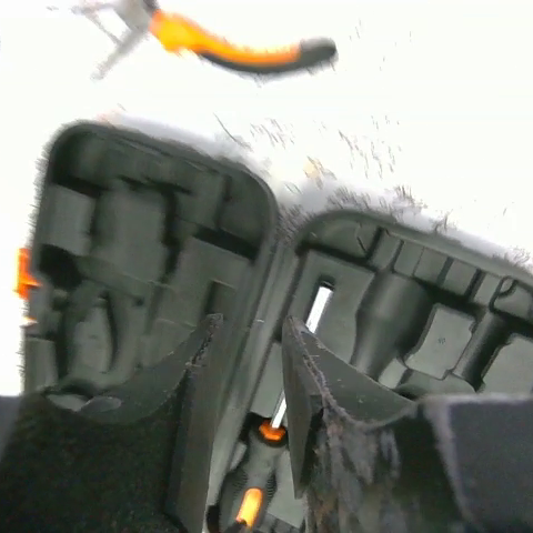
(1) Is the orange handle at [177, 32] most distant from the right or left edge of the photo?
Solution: right
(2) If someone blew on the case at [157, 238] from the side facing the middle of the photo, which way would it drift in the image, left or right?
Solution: left
